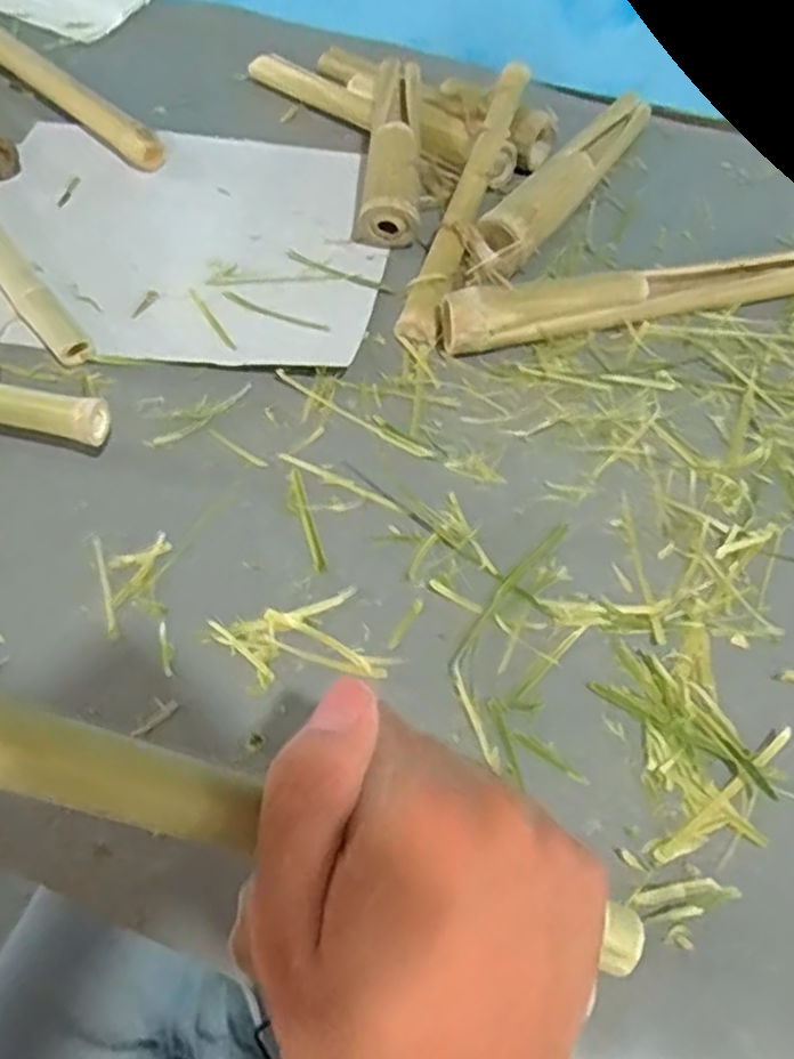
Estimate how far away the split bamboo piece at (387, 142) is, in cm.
51.4
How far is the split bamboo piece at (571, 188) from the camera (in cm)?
51.8
